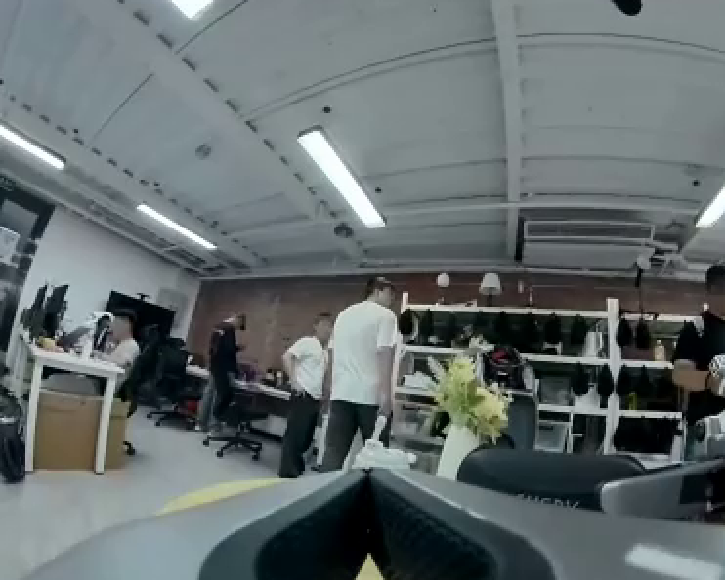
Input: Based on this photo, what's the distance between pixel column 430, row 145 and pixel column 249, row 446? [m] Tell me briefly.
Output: Just about 3.64 meters.
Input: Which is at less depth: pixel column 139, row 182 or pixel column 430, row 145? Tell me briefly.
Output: Pixel column 430, row 145, by the look of it.
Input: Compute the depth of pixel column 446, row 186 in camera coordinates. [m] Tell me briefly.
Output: Depth: 2.88 meters.
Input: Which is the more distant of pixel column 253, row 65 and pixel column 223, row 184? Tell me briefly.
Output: The farther one is pixel column 223, row 184.
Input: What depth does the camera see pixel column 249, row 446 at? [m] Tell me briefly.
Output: It's 3.00 meters away.
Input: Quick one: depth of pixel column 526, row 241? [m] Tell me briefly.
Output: It's roughly 2.87 meters from the lens.
